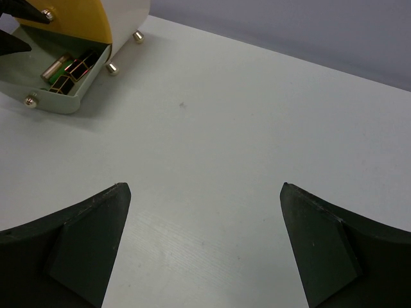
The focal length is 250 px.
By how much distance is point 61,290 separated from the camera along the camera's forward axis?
8.1 centimetres

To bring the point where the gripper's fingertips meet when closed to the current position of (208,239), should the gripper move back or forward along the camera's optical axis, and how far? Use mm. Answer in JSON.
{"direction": "forward", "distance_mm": 216}

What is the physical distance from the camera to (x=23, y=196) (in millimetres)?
403

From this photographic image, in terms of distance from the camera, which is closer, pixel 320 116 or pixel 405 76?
pixel 320 116

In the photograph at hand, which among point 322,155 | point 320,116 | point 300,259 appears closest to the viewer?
point 300,259

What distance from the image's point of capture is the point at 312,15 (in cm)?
54.1

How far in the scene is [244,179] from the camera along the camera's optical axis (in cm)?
41.7

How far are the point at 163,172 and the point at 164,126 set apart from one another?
0.328ft

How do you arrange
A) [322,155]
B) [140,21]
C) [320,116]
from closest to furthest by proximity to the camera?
1. [322,155]
2. [320,116]
3. [140,21]

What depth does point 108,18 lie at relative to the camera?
44.1 cm

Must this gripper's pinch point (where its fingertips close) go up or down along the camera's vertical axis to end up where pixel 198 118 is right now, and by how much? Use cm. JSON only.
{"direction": "up", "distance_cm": 8.7}

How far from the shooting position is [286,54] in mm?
595

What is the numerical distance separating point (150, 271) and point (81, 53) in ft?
1.56

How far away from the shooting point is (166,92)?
20.81 inches

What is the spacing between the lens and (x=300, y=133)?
0.47 meters

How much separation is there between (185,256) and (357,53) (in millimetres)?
559

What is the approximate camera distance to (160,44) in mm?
621

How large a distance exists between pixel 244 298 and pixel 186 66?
0.47 metres

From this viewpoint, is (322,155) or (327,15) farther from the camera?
(327,15)

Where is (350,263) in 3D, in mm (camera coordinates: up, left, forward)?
(-34, -45, 76)

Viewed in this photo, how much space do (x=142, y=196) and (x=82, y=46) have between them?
1.183ft

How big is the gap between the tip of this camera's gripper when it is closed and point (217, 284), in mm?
240

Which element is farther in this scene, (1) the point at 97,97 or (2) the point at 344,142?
(1) the point at 97,97

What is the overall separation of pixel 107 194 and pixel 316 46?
0.62 metres

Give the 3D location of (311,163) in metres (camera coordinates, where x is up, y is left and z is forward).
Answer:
(-0.017, -0.185, 0.433)

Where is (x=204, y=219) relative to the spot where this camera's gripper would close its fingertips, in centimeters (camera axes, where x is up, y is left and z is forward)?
(-7.9, -0.1, 23.3)

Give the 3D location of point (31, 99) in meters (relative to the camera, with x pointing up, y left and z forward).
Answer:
(0.097, 0.312, 0.454)
